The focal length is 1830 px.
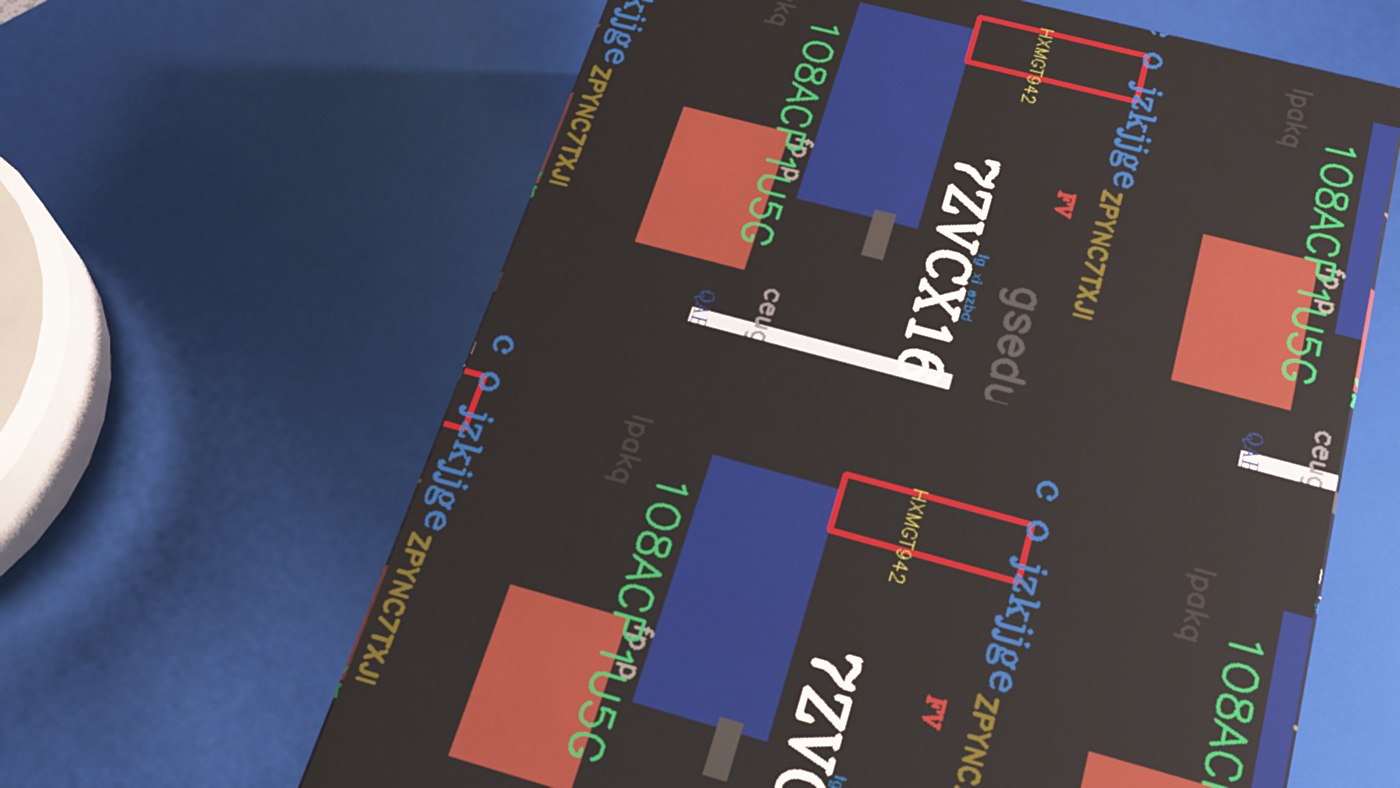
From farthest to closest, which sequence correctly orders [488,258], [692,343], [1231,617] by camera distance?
[488,258]
[692,343]
[1231,617]

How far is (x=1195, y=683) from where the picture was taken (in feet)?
1.023

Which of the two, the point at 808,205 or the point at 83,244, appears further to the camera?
the point at 83,244

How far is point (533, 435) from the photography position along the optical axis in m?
0.334

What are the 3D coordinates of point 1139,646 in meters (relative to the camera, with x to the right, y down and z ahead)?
(0.076, 0.043, 0.315)

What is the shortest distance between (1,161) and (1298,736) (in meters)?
0.297

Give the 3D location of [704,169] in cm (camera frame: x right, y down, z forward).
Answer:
(0.1, -4.4, 35.6)

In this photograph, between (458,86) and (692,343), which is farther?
(458,86)

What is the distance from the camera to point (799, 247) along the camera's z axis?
34.8cm

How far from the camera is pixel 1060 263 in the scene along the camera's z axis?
346mm

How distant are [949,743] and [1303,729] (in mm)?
100

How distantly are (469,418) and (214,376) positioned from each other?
9.8 cm

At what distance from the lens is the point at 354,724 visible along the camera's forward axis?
313 mm

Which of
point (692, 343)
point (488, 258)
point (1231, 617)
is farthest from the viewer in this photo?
point (488, 258)

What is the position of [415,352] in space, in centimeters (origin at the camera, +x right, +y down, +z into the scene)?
(-6.4, -0.9, 40.9)

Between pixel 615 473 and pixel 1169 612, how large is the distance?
0.329 ft

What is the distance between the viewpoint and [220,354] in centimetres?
41.0

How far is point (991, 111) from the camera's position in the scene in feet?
1.180

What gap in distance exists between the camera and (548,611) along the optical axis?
32.0 cm

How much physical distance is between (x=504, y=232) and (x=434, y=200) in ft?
0.062

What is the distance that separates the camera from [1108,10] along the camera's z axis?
0.442m

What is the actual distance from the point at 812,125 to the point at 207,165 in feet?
0.509
